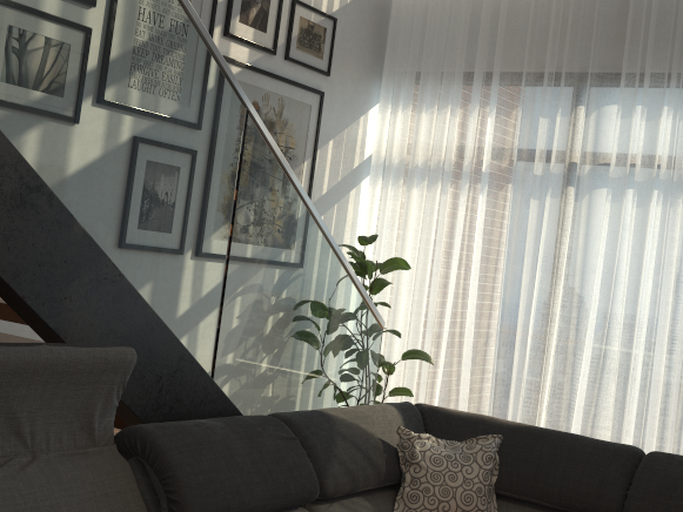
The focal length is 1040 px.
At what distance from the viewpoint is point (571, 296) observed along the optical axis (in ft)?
17.7

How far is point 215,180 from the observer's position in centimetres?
339

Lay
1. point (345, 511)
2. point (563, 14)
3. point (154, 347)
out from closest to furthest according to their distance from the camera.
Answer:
point (154, 347) < point (345, 511) < point (563, 14)

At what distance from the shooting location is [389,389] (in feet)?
19.6

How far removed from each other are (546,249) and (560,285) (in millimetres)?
219

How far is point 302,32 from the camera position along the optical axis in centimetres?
557

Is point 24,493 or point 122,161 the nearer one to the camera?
point 24,493

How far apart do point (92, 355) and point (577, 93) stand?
361 centimetres

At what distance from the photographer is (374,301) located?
6069mm

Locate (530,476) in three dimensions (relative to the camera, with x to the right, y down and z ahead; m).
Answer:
(0.67, 0.78, 3.72)

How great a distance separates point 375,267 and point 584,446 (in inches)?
93.1

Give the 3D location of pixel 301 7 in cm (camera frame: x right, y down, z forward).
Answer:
(-21, -133, 554)

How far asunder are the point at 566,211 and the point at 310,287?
2.18 m

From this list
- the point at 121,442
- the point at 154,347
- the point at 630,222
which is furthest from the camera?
the point at 630,222

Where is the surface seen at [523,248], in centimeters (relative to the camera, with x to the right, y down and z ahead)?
(100, -4, 568)

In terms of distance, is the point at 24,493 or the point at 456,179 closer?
the point at 24,493

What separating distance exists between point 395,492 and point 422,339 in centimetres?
224

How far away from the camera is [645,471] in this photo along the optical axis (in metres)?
3.58

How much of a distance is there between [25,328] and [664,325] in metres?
3.02

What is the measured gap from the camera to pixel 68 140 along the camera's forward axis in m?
2.87

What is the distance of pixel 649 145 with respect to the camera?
17.1 ft

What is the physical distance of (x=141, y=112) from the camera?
3.09 m

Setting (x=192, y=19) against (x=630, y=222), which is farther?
(x=630, y=222)
